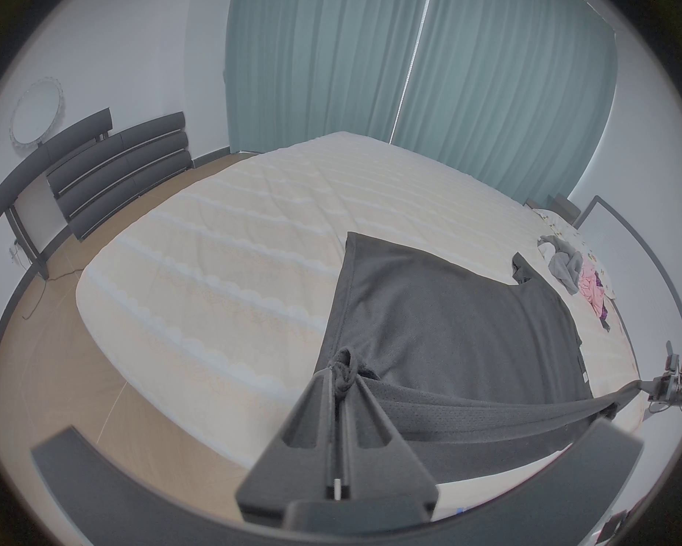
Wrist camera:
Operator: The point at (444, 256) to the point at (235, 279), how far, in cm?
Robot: roughly 34.0 centimetres
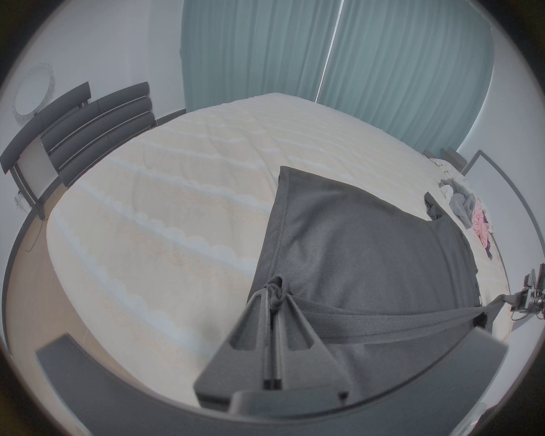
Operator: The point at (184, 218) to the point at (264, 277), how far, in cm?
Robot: roughly 10.9 centimetres
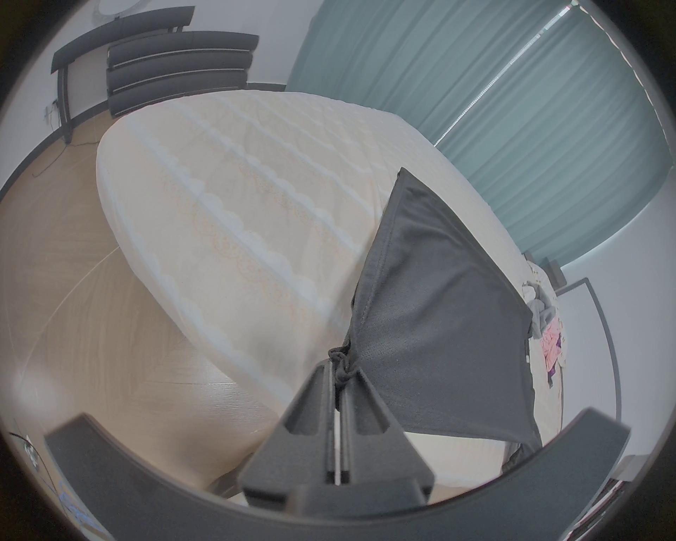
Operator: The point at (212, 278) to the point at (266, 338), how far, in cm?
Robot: roughly 6.1 centimetres
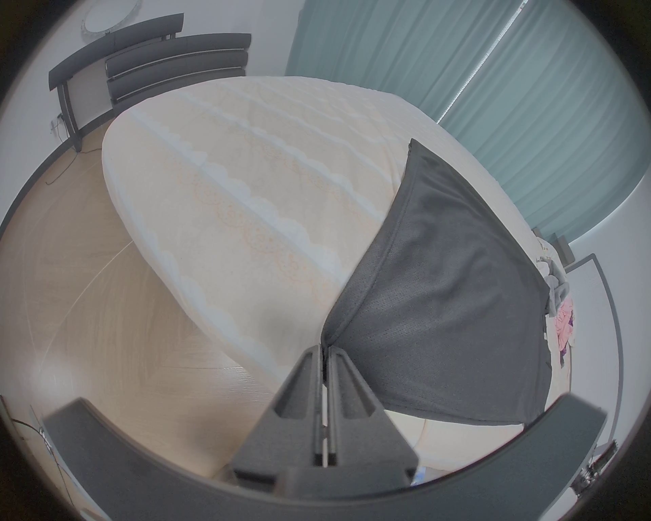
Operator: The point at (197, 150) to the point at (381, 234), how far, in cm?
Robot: roughly 18.8 centimetres
